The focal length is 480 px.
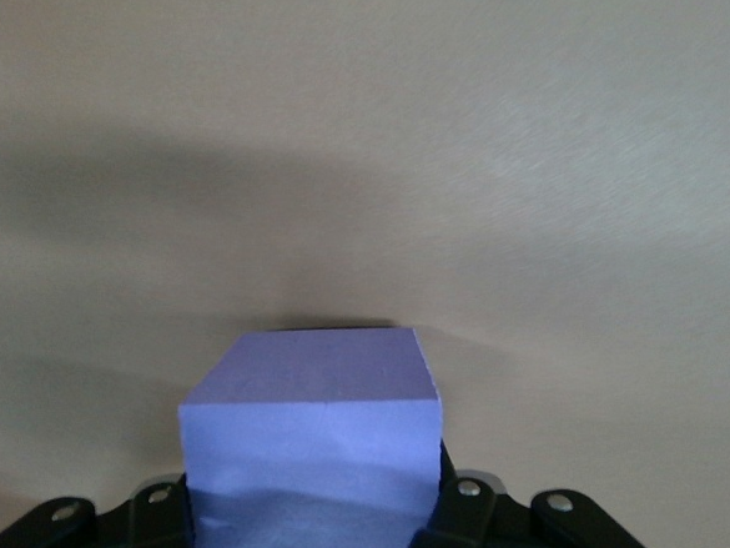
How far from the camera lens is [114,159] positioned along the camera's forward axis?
6.40 inches

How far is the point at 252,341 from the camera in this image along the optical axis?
0.493 ft

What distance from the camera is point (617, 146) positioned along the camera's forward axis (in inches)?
6.43

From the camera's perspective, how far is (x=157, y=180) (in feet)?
0.538

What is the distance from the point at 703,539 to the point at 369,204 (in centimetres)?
18.6

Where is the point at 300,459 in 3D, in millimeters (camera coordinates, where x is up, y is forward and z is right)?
(-40, 105, -14)

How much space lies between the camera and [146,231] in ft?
0.547

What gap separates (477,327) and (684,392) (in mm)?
82

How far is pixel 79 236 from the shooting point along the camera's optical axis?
16.7 cm

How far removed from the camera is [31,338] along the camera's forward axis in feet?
0.562

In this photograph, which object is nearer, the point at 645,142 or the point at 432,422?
the point at 432,422

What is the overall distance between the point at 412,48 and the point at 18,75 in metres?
0.133

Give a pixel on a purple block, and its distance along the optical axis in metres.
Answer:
[312,433], 0.105 metres

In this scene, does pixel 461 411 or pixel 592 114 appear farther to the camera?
pixel 461 411

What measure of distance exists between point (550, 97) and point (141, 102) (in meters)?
0.137

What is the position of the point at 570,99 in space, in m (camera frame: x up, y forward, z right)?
(0.058, 0.160, 0.069)

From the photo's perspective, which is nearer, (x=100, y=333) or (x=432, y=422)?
(x=432, y=422)

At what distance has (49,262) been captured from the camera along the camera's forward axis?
0.168 m
